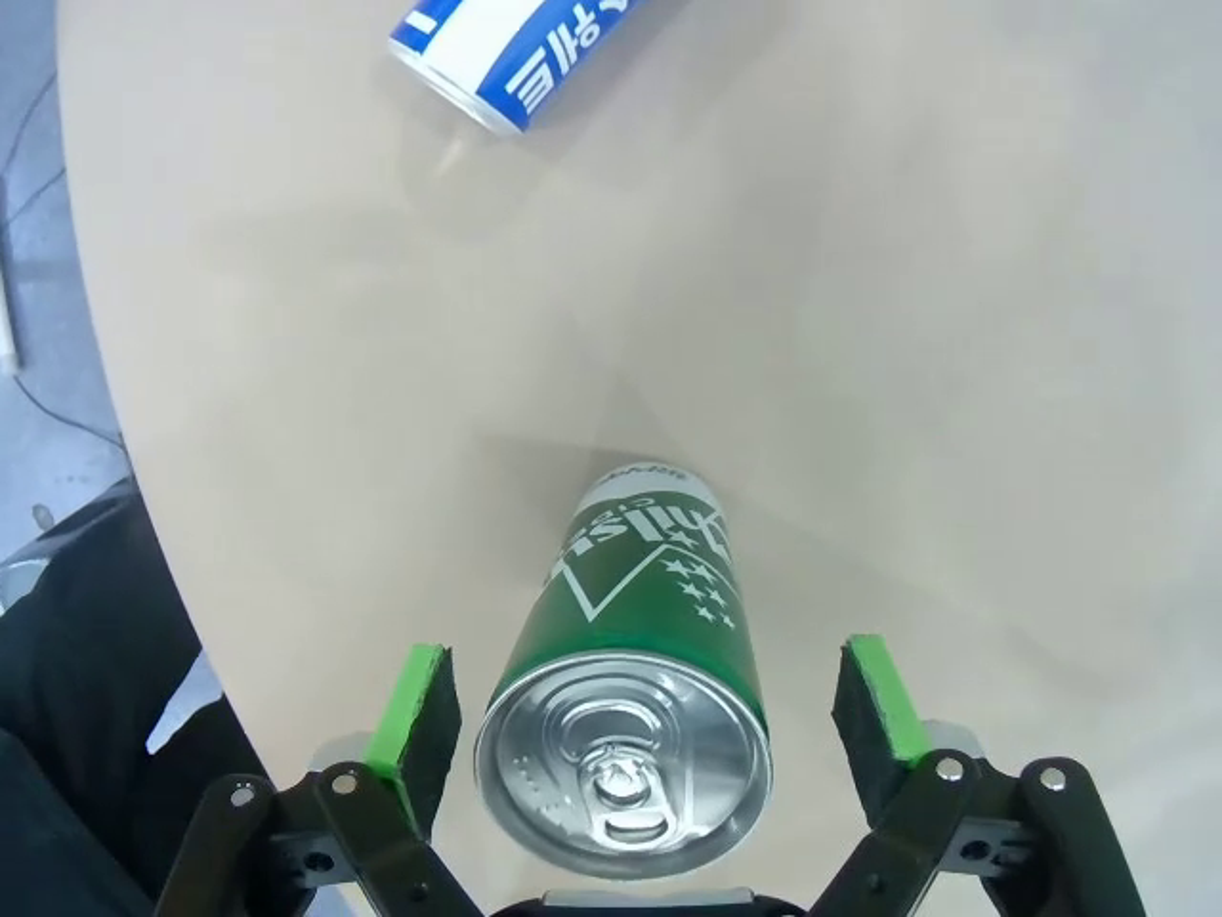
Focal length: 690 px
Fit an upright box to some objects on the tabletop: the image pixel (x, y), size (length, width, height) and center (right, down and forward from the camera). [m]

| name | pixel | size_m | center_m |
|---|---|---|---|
| green soda can | [623, 734] | [0.054, 0.051, 0.130] | [0.008, 0.040, 0.174] |

